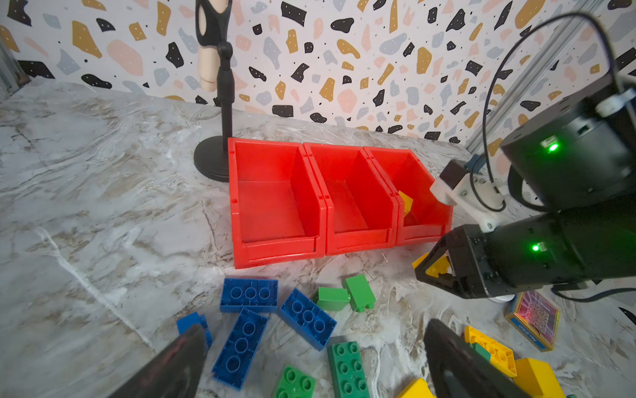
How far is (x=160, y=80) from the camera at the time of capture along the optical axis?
49.5cm

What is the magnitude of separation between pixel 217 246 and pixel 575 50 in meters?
0.931

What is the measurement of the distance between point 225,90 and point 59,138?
0.286 m

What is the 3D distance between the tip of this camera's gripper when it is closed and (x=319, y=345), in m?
0.176

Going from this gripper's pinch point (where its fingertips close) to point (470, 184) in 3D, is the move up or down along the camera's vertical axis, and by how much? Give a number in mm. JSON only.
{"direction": "up", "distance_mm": 77}

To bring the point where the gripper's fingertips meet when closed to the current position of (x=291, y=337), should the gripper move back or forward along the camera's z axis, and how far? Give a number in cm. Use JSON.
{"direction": "forward", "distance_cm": 17.0}

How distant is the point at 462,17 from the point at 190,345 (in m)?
0.748

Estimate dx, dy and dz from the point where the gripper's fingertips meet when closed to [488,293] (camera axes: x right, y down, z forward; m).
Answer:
(0.159, 0.020, 0.108)

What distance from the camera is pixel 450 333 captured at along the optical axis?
0.267 ft

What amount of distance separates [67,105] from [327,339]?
58.1cm

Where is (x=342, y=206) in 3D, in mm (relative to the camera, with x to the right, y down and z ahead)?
(55, -6, 423)

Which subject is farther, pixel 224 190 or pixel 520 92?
pixel 520 92

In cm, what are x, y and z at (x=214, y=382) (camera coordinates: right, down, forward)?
(-9.8, 15.9, 22.1)

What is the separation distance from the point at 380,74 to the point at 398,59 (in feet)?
0.169

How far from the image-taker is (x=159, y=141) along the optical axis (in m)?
0.410

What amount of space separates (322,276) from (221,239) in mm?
152

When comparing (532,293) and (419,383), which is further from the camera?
(532,293)

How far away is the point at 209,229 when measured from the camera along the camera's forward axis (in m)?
0.324

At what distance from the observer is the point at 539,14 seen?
0.539 meters

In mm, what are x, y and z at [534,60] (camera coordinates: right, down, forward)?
(607, -385, 615)

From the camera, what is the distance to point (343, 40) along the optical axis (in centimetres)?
51.0

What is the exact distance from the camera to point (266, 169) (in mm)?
394

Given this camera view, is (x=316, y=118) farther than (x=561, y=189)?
Yes

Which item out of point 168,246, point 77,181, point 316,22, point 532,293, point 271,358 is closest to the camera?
point 271,358

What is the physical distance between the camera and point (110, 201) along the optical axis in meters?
0.312

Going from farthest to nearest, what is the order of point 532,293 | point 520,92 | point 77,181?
point 520,92 > point 532,293 > point 77,181

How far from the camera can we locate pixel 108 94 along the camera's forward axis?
1.504 feet
